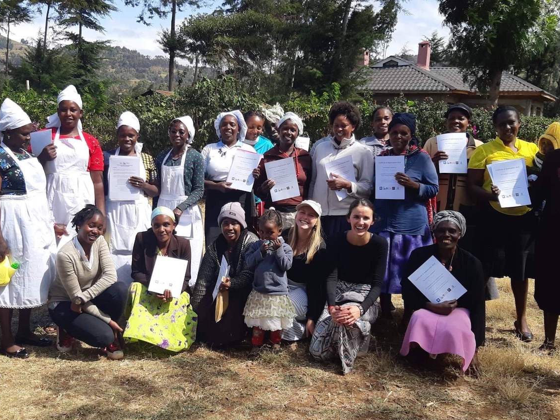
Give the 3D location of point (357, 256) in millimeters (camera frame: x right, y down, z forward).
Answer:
(618, 375, 4316)

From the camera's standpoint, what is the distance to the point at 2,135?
3881mm

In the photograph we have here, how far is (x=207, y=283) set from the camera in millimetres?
4496

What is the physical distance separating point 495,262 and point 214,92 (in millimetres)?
7964

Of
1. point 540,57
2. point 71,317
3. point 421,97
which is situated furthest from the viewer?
point 540,57

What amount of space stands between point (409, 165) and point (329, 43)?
71.8ft

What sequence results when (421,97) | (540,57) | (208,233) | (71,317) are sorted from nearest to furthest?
(71,317), (208,233), (421,97), (540,57)

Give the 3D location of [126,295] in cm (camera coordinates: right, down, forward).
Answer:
(-130, 73, 441)

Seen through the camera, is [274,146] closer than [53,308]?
No

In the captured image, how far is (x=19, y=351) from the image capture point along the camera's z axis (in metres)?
4.09

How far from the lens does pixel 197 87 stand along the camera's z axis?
11.4 metres

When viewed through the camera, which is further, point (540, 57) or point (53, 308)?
point (540, 57)

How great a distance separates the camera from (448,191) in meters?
4.94

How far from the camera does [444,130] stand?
10.4 meters

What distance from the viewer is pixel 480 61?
75.9ft

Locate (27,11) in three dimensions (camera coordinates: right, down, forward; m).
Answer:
(-19.10, -15.09, 38.80)

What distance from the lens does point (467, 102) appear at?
29981 millimetres

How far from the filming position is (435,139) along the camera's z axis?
492 centimetres

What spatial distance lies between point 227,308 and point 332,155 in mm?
1579

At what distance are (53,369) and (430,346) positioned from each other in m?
2.80

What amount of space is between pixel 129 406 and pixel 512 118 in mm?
3726

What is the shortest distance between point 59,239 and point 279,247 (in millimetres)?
1936

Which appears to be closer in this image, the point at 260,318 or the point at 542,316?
the point at 260,318
